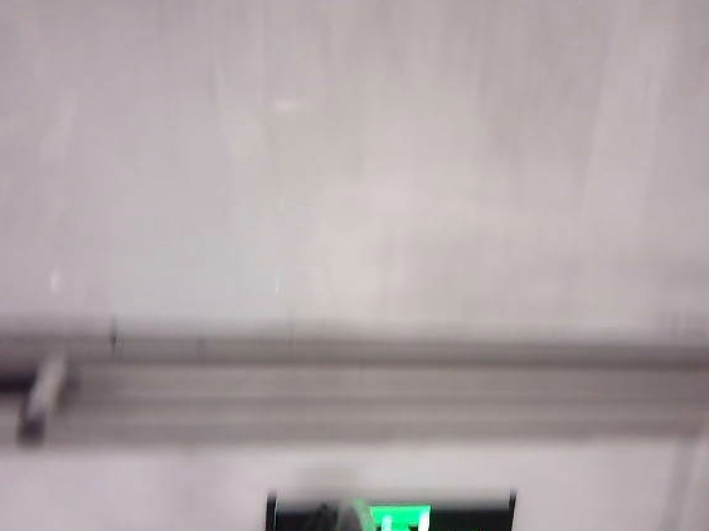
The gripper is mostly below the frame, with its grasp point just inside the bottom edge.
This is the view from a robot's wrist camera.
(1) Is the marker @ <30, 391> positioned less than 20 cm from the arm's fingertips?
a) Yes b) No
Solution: b
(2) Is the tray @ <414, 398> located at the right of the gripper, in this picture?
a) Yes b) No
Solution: a
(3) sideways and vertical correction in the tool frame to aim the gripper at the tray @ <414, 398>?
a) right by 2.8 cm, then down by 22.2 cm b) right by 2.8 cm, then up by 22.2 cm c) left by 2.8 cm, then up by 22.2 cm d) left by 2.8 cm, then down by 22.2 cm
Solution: a
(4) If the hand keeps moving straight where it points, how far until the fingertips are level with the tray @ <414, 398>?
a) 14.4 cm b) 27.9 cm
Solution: b
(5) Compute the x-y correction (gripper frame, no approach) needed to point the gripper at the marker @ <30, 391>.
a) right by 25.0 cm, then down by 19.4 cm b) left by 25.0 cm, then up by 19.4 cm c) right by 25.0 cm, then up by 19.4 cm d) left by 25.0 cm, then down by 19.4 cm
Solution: d
